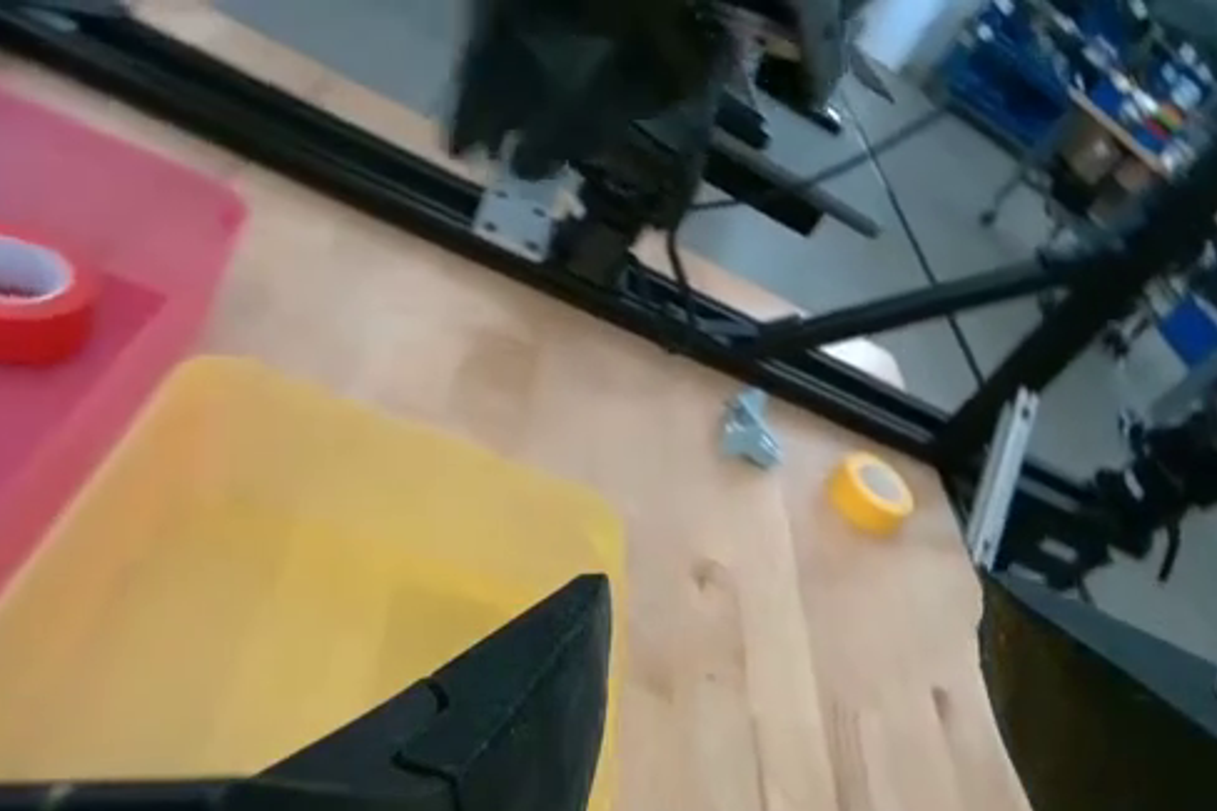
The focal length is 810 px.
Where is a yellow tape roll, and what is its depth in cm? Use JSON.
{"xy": [871, 497], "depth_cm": 58.3}
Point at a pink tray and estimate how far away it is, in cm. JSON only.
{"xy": [18, 425], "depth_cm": 31.6}
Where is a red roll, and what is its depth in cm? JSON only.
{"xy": [1, 290], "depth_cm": 33.2}
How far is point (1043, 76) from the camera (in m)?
4.820
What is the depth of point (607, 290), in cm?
59.6
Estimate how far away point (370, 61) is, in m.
2.308
